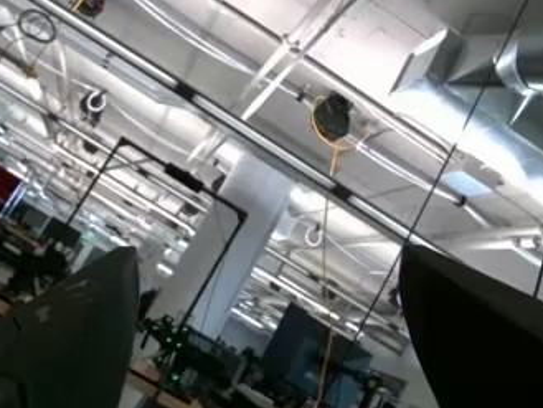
Need depth of point 494,266 from the camera. I need it in m. Tell me briefly.

3.44 meters from the camera.

How far do you reckon point 325,387 is from point 108,270, in m? Answer in a sentence.

I get 2.71 meters.

I want the one farther from the camera, point 286,294 or point 167,344. Answer in a sentence.

The farther one is point 286,294.

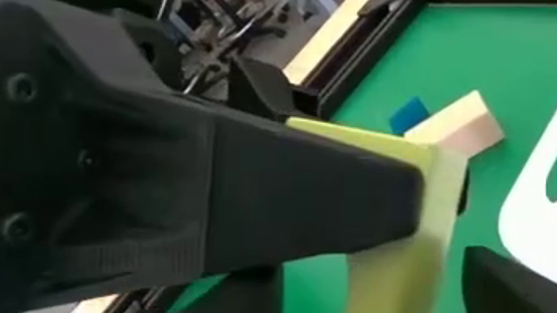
Need depth of point 101,198 from the camera. I need it in m. Tell me briefly.

0.09 meters from the camera.

How far do you reckon point 101,198 is from point 389,276, in m? Answer in a sentence.

I get 0.05 meters.

I want the one farther from the camera, point 493,161 or point 65,254. Answer in a sentence.

The farther one is point 493,161.

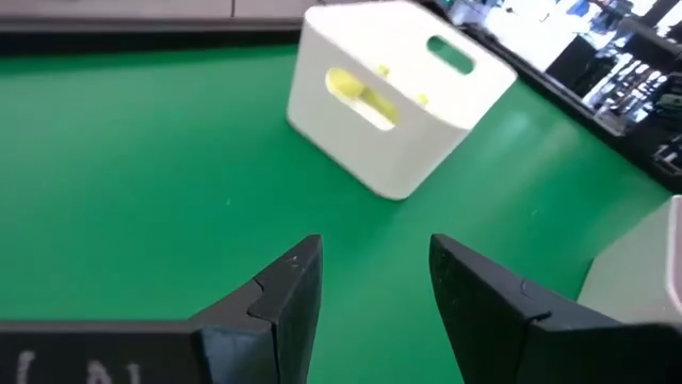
Need depth of point 161,315 from the camera. I need it in m. Tell me briefly.

0.15 meters from the camera.

How far do you reckon point 161,315 is from point 271,130, in m? Answer in a sentence.

I get 0.16 meters.

I want the one farther from the camera, point 271,130 or point 265,32. Answer in a sentence.

The farther one is point 265,32.

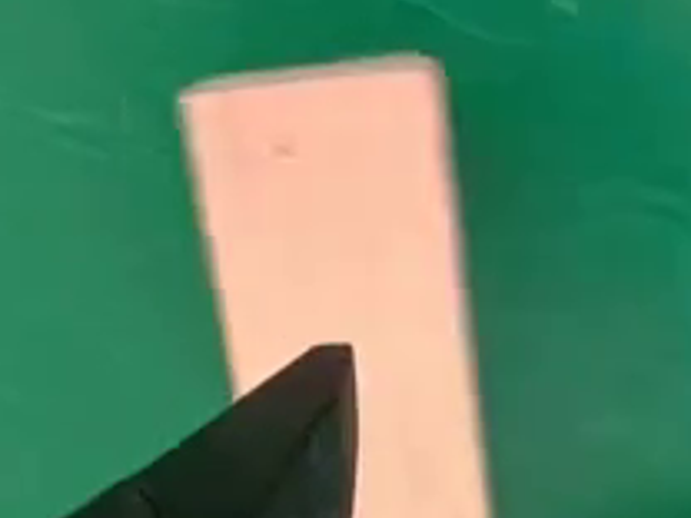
Need depth of point 456,453 from the camera. I need it in m. Tell me briefly.

0.13 meters from the camera.

How far do you reckon point 64,263 is from point 317,483, in m? Answer in a sentence.

I get 0.07 meters.

I want the one farther from the camera, point 313,473 or point 64,263. Answer in a sentence.

The farther one is point 64,263.

